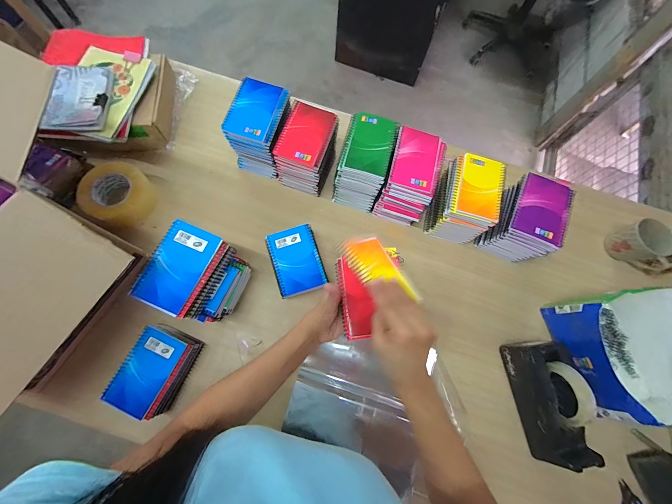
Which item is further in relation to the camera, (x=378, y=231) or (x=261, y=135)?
(x=378, y=231)

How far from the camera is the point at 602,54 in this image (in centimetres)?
176.7

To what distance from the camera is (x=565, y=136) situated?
1922mm

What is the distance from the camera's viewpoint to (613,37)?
1722 millimetres

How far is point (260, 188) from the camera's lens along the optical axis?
2.283 feet

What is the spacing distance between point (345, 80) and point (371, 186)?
2151mm

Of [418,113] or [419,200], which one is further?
[418,113]

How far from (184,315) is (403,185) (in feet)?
1.449

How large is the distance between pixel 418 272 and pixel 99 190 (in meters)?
0.734

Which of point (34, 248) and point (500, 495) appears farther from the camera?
point (500, 495)

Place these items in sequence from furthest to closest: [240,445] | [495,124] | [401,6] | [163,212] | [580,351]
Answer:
[495,124], [401,6], [163,212], [580,351], [240,445]

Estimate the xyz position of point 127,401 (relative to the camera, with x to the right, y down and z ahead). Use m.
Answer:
(-0.351, 0.252, 0.480)

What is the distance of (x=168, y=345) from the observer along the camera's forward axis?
51.5cm

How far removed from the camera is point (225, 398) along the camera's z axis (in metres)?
0.384

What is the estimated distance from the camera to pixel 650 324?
0.629 metres

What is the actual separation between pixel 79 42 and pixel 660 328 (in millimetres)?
1486

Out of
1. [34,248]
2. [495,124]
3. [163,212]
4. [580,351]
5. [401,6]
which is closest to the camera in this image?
[34,248]

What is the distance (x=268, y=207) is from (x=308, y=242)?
171mm

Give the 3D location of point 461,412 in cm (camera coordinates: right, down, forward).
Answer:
(25.4, 32.3, 57.5)

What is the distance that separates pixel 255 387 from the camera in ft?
1.340

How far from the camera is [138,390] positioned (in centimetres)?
48.9

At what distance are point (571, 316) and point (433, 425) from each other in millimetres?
413

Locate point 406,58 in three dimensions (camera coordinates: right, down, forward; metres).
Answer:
(0.524, -1.441, 2.121)
